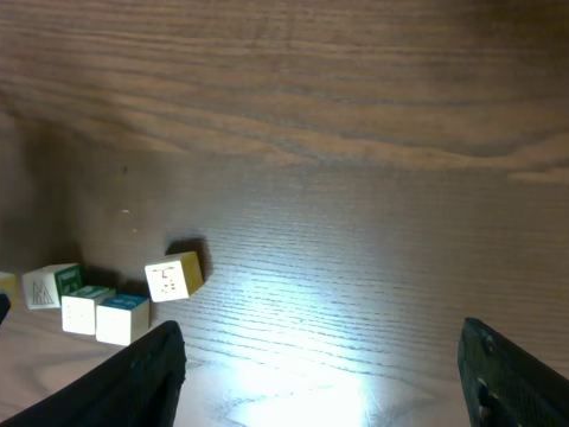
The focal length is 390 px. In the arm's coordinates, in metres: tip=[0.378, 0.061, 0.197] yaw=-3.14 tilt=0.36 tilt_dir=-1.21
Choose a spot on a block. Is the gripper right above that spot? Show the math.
Block: at (123, 310)
Where the gripper would land: (350, 232)
Error right in the image ≈ -0.176 m
Error up in the image ≈ -0.064 m
Image right, in the arm's axes = (cos(yaw), sin(yaw)) = (cos(-3.14), sin(-3.14)) = (-1.000, -0.002)
Image up, in the arm's axes = (-sin(yaw), cos(yaw)) = (0.002, -1.000)
Move = error right × image right + error up × image up = -0.176 × (-1.000, -0.002) + (-0.064) × (0.002, -1.000) = (0.176, 0.064) m
Goal = tip + move = (0.378, 0.061) + (0.176, 0.064) = (0.554, 0.125) m
Length of the move = √(0.176² + 0.064²) = 0.187 m
Lined up (within 0.02 m)? 0.187 ≥ 0.02, so no
